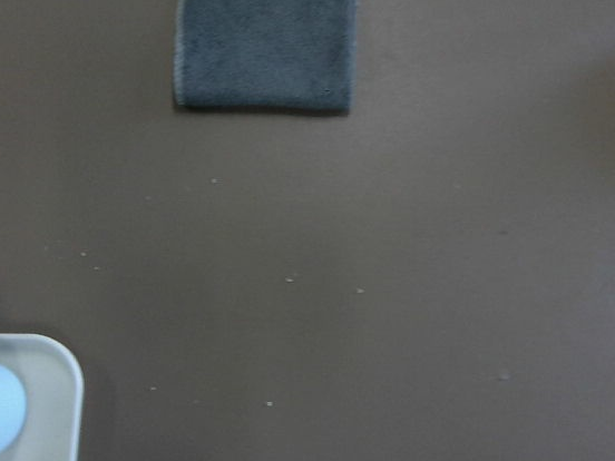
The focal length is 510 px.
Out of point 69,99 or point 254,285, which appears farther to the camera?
point 69,99

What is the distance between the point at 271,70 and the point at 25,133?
0.564ft

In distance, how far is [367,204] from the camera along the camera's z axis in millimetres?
345

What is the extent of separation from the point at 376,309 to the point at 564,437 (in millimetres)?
139

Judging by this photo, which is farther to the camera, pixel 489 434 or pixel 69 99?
pixel 69 99

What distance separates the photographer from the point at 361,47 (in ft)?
1.21

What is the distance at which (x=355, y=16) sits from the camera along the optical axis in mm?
375

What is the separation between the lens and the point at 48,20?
36.5 centimetres

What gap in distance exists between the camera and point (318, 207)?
343mm

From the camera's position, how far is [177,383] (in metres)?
0.32

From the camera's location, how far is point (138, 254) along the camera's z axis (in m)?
0.33

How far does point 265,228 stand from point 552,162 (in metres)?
0.20

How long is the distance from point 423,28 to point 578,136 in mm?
133

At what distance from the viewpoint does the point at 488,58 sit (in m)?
0.37

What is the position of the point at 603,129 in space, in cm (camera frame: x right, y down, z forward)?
(20.8, -7.1, 36.2)

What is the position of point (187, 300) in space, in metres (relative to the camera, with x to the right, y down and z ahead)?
(-0.076, 0.044, 0.328)

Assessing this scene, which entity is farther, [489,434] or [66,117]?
[66,117]

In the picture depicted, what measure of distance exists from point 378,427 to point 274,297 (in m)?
0.10

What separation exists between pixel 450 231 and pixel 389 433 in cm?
13.5

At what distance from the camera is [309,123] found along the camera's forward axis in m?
0.36

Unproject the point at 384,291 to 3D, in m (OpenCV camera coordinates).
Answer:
(0.050, 0.039, 0.333)
